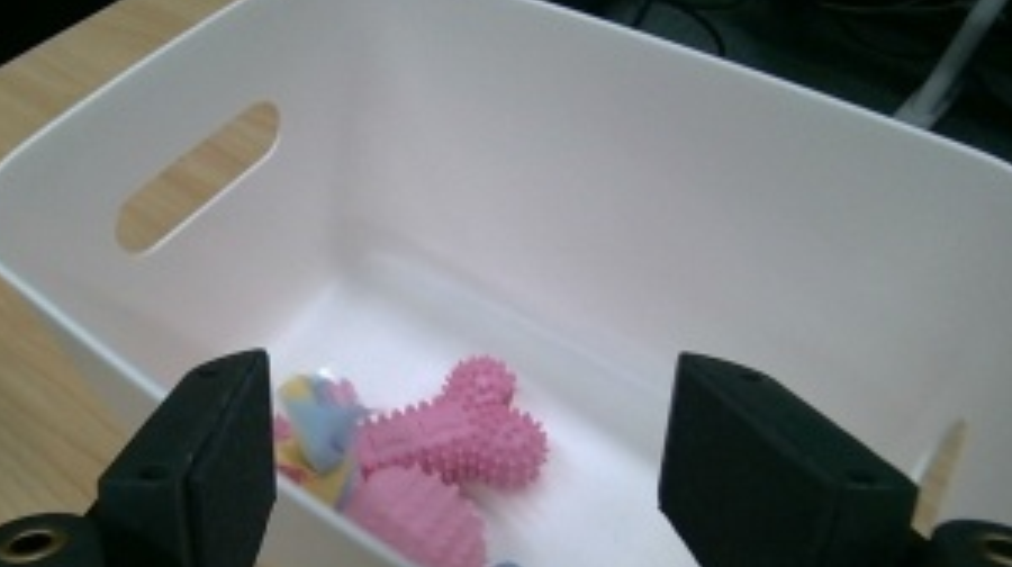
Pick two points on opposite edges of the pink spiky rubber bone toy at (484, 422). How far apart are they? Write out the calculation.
Real span ≈ 5.9 cm
Endpoints: (388, 412), (539, 428)
Span in pixels = √((539 - 388)² + (428 - 412)²) = 152 px
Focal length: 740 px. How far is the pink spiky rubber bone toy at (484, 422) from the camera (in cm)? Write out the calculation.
Distance = focal length · real span / span in pixels = 740 · 5.9 / 152 = 28.7 cm
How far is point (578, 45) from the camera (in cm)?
24.8
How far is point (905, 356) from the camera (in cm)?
23.0
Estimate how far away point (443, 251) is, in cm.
35.1
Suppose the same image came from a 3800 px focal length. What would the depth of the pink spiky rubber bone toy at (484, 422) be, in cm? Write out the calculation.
Distance = focal length · real span / span in pixels = 3800 · 5.9 / 152 = 147.5 cm
